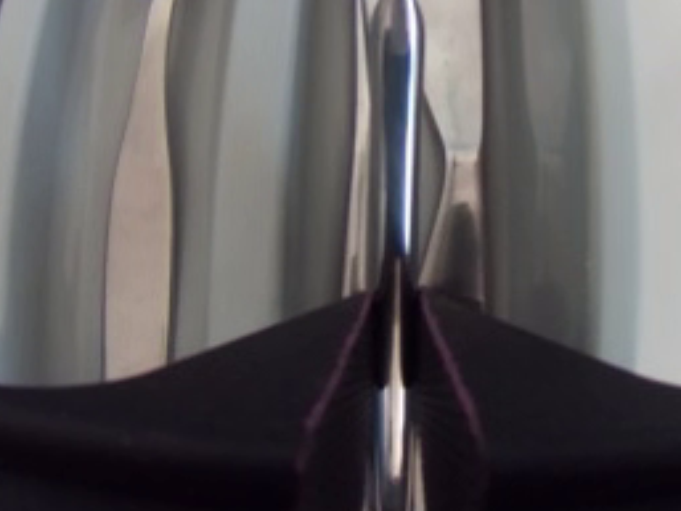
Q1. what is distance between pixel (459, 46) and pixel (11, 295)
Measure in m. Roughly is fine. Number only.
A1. 0.12

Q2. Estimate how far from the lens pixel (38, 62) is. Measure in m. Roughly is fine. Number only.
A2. 0.13

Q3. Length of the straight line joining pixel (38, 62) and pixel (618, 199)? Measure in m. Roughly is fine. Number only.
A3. 0.13

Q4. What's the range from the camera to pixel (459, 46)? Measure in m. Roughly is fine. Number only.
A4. 0.14

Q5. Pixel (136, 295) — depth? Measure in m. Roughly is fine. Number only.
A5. 0.14

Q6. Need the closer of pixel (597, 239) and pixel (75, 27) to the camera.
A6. pixel (597, 239)

